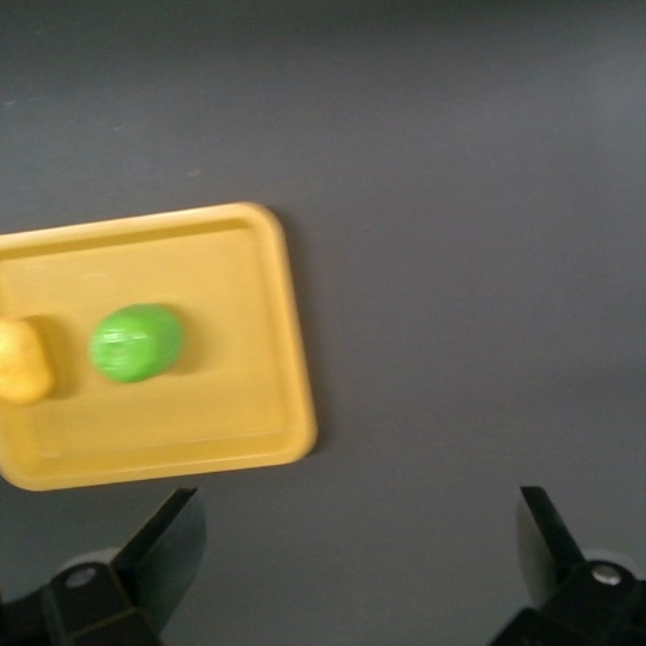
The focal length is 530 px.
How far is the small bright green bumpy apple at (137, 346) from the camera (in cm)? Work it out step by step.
Actual span ≈ 7.4 cm
Opposite edges: (137, 305), (137, 380)
Apparent span = 380 - 305 = 75 px
Depth = focal length × actual span / apparent span = 530 × 7.4 / 75 = 52.3 cm
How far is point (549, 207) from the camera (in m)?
0.52
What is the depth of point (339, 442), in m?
0.56
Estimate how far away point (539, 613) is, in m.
0.09
